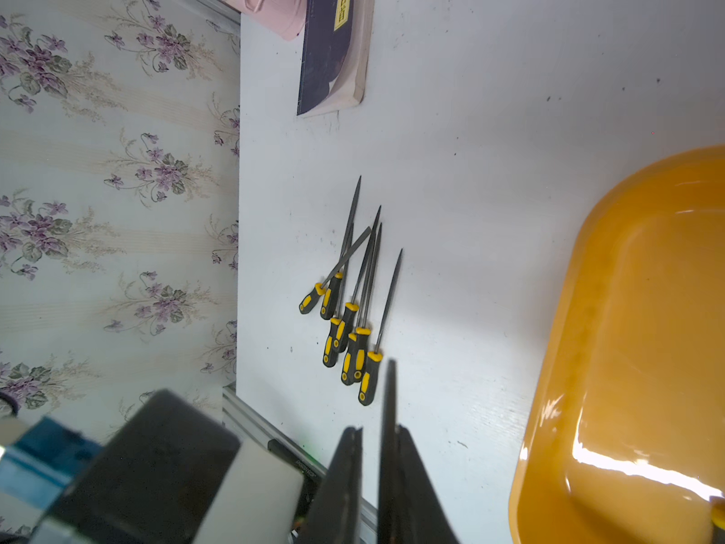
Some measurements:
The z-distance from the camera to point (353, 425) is 0.380 metres.
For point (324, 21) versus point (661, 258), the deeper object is point (324, 21).
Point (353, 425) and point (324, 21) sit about 0.478 metres from each other.
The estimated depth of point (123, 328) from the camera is 0.562 metres.
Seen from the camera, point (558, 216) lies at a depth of 0.225 metres.
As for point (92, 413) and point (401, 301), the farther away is point (92, 413).
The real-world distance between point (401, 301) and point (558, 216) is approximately 0.160 metres.
